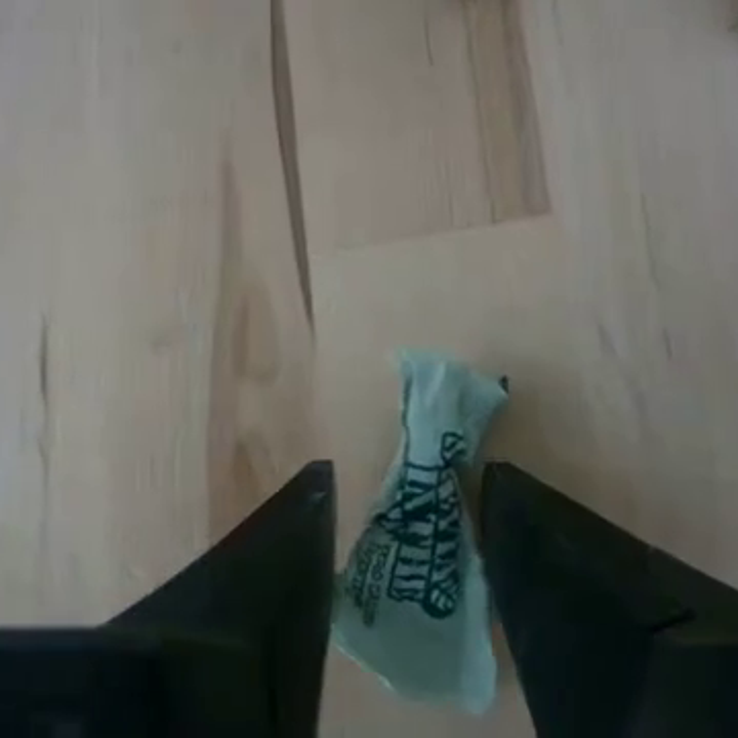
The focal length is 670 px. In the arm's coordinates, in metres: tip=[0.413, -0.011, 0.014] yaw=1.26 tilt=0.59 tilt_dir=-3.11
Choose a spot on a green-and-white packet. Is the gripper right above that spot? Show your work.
Green-and-white packet: pixel (411, 618)
Spot straight below the gripper: (411, 490)
Gap right in the picture: about 0.001 m
Gap up in the picture: about -0.019 m
Picture right, in the arm's axes = (cos(yaw), sin(yaw)) = (cos(1.26), sin(1.26)) = (0.306, 0.952)
Picture up, in the arm's axes = (-sin(yaw), cos(yaw)) = (-0.952, 0.306)
Move = gap right * picture right + gap up * picture up = 0.001 * (0.306, 0.952) + (-0.019) * (-0.952, 0.306) = (0.018, -0.005) m
Target = tip + move = (0.413, -0.011) + (0.018, -0.005) = (0.431, -0.016) m
Length of the move = sqrt(0.018^2 + (-0.005)^2) = 0.019 m
Lined up (within 0.02 m)? 0.019 < 0.02, so yes
